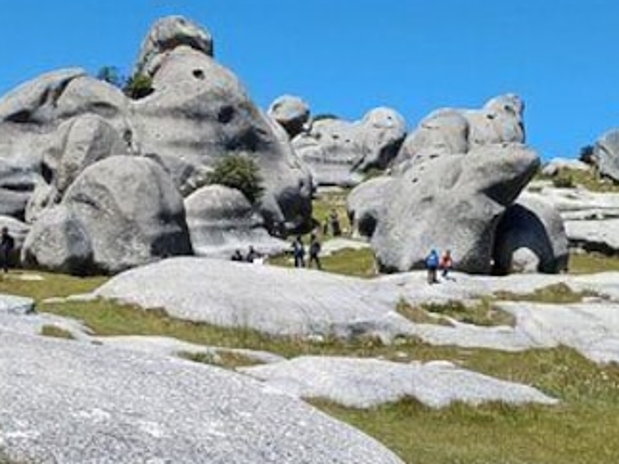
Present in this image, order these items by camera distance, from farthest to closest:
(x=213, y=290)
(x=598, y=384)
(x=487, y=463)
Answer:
(x=213, y=290) → (x=598, y=384) → (x=487, y=463)

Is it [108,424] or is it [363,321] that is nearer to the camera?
[108,424]

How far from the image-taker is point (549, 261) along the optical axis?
75.7 m

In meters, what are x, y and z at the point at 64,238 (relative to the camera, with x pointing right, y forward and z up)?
(-16.39, 70.02, -0.47)

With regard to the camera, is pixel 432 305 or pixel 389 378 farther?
pixel 432 305

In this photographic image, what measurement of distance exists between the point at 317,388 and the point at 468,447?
5.47m

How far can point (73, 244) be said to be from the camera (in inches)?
2755

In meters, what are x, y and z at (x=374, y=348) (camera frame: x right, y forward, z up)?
(2.78, 44.90, -4.97)

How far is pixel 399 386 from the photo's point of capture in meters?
31.6

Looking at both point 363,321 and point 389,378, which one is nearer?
point 389,378

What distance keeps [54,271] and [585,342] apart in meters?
38.1

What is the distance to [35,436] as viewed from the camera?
43.9 feet

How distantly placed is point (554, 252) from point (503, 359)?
3408 centimetres

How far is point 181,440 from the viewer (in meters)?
14.5

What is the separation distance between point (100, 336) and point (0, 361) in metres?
22.5

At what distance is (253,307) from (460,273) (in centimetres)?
2841

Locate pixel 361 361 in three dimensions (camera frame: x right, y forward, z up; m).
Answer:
(1.68, 34.09, -4.21)

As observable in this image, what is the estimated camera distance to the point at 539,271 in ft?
245

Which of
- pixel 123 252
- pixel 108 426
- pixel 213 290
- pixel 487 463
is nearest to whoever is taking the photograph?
pixel 108 426

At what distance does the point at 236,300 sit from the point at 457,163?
35225 mm

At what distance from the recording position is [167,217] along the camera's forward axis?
73.3 meters

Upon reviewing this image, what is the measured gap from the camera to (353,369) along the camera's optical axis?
32.5m

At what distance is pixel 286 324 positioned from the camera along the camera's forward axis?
45591mm
